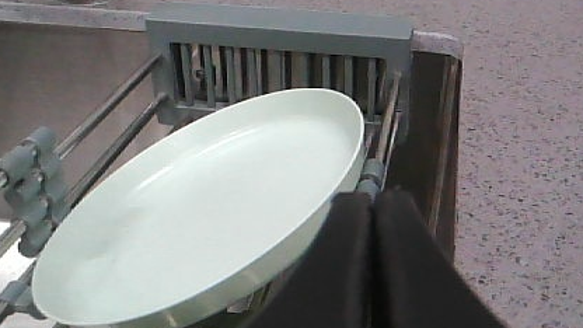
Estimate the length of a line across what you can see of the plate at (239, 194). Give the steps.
Real size ~ 17.1 cm
Endpoints: (46, 316), (362, 118)
Apparent size = sqrt((362 - 46)**2 + (316 - 118)**2) = 373 px
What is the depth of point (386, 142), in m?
0.411
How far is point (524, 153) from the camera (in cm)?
35.1
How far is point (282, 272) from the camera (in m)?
0.299
